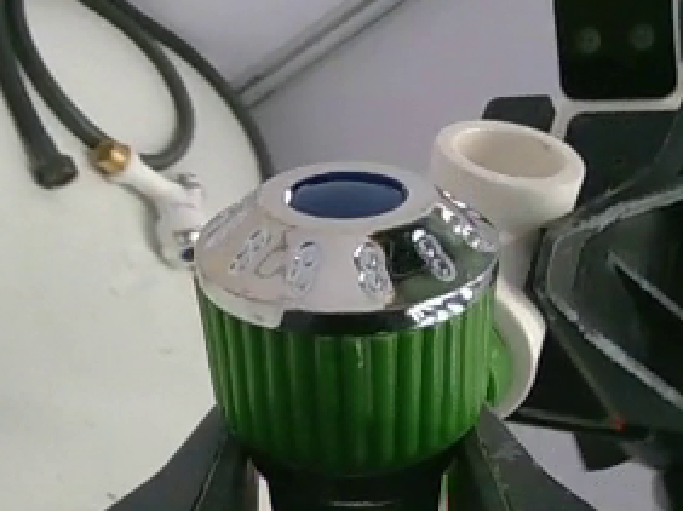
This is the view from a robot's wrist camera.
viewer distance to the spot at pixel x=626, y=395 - 22.1 cm
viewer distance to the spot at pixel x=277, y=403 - 11.6 cm
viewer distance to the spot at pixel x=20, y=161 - 59.6 cm
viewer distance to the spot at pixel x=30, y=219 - 57.1 cm
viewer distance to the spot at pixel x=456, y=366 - 11.7 cm
